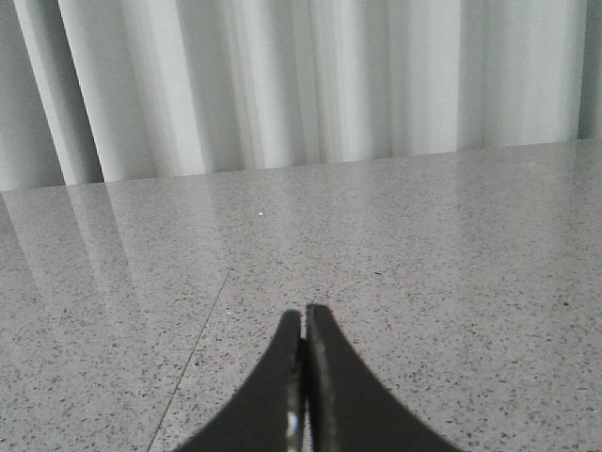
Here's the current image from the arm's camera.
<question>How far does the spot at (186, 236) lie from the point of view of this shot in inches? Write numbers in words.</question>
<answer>Nineteen inches</answer>
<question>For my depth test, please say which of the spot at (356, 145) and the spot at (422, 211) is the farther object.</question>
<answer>The spot at (356, 145)</answer>
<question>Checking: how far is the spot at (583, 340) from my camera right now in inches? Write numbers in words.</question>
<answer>Ten inches</answer>
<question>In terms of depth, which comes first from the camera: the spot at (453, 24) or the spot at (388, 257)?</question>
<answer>The spot at (388, 257)</answer>
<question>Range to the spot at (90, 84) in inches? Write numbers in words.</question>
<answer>Twenty-seven inches</answer>
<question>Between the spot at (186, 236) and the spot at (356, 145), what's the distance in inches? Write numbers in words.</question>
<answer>Thirteen inches</answer>
